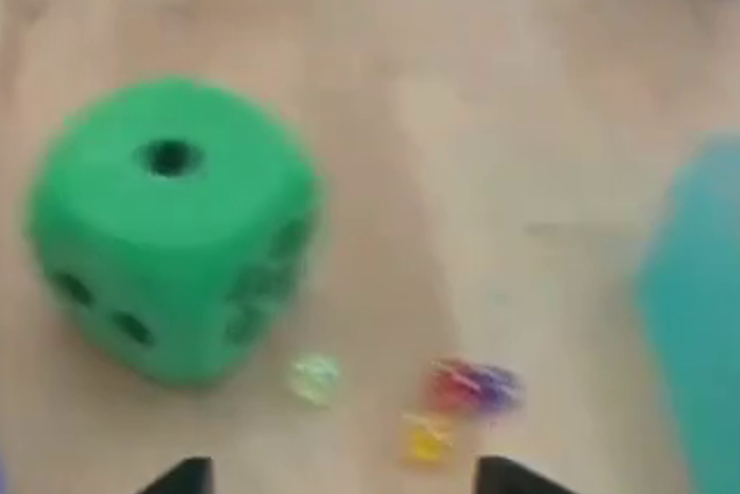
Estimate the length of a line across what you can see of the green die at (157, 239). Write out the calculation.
Actual span ≈ 10.4 cm
Edges: (86, 336), (257, 107)
Span in the image = √((257 − 86)² + (336 − 107)²) = 286 px
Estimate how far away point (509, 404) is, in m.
0.30
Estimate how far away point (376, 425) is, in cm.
28.9
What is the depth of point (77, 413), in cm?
28.4
